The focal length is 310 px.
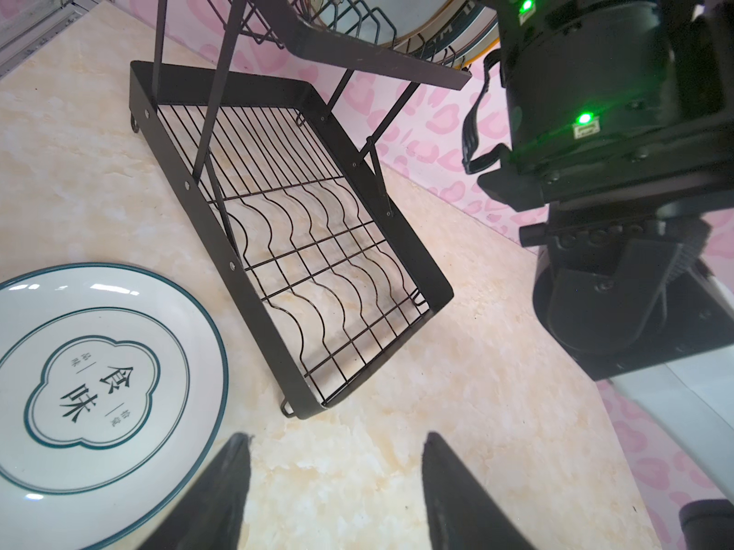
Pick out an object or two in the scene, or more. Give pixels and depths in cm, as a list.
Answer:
- dish rack (210, 223): 29.1 cm

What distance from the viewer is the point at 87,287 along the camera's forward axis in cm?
24.2

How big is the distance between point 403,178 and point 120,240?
0.550 m

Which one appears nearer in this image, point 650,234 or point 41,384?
point 650,234

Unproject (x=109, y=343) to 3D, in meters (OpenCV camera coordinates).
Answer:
(-0.222, 0.055, 0.242)

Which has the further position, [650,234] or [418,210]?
[418,210]

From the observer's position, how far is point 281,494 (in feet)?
0.909

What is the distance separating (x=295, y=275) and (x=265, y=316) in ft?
0.391

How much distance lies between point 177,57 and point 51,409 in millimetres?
491

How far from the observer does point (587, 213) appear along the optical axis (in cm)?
14.5

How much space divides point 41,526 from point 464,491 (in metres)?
0.279

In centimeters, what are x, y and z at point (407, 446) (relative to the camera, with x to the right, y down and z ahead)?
(4.7, 19.5, 38.2)

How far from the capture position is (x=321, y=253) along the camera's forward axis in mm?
419

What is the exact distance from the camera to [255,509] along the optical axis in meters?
0.260

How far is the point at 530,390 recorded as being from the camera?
59.3 centimetres

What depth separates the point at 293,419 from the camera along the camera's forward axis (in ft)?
1.030

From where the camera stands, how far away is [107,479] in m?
0.206

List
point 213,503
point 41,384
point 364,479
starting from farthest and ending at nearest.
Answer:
point 364,479 → point 41,384 → point 213,503
